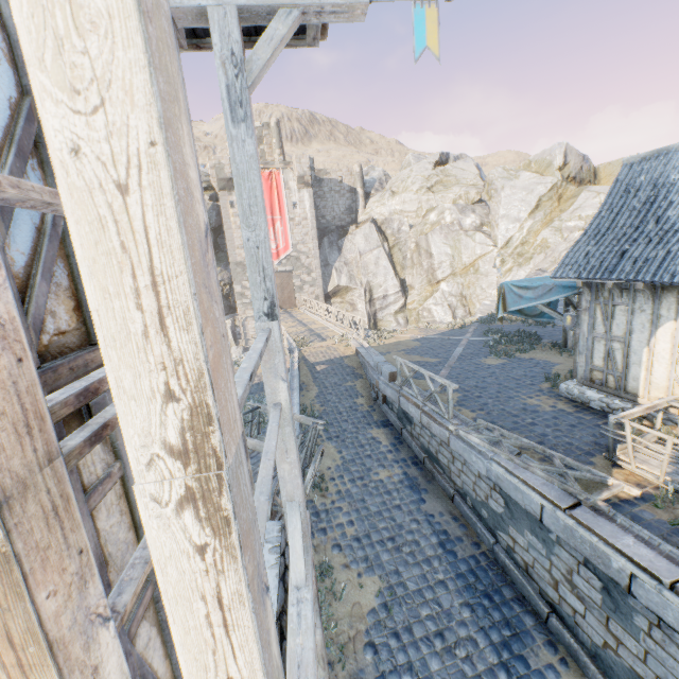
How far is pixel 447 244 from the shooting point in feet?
106

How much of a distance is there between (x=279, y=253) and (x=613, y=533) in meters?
33.1

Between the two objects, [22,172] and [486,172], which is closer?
[22,172]

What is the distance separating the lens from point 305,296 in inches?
1419

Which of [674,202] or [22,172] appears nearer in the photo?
[22,172]

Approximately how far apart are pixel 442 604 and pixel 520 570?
173 cm

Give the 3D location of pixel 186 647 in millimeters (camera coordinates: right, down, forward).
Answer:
(-486, 977, 1076)

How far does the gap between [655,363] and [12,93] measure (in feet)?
35.8

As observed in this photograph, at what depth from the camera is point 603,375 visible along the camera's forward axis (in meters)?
8.97

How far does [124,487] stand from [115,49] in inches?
89.0

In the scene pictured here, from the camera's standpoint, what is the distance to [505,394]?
34.1 feet

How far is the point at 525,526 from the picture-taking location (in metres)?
6.52

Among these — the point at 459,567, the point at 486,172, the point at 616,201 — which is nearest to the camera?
the point at 459,567

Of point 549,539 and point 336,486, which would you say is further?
point 336,486

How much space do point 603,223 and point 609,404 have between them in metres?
4.78

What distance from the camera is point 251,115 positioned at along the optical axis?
10.6 feet

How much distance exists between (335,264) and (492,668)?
113ft

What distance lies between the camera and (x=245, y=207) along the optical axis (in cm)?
335

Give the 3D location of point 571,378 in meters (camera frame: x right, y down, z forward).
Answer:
(7.28, 1.22, 10.66)

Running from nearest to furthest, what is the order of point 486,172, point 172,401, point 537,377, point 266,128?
1. point 172,401
2. point 537,377
3. point 266,128
4. point 486,172

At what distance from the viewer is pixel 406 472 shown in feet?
32.2

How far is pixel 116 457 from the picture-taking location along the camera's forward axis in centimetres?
208

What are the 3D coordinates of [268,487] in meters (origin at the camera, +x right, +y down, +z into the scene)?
(-0.48, 1.01, 2.32)
